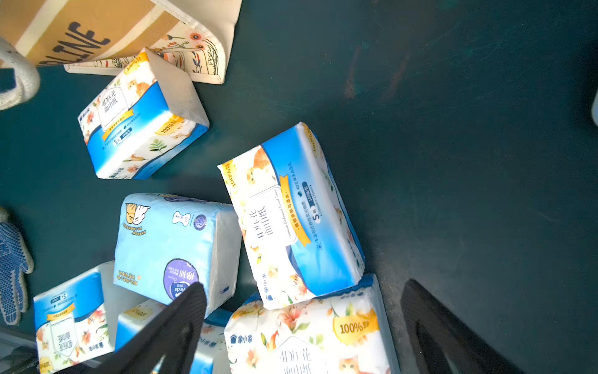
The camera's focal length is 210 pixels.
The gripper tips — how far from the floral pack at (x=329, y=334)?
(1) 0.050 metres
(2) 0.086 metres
(2) 0.086 metres
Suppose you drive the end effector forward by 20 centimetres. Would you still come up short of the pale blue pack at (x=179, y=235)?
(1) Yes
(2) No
(2) No
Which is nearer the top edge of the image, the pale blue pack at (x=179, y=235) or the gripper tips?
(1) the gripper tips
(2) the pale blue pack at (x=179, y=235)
(2) the pale blue pack at (x=179, y=235)
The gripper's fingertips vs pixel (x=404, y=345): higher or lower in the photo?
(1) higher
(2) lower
(1) higher
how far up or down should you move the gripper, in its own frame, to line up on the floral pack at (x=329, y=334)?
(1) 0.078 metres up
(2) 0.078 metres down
(2) 0.078 metres down
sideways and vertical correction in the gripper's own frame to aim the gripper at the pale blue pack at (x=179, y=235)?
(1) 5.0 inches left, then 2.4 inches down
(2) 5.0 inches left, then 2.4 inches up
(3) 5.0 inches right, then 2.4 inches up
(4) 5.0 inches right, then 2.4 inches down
(1) 5.0 inches left, then 2.4 inches down
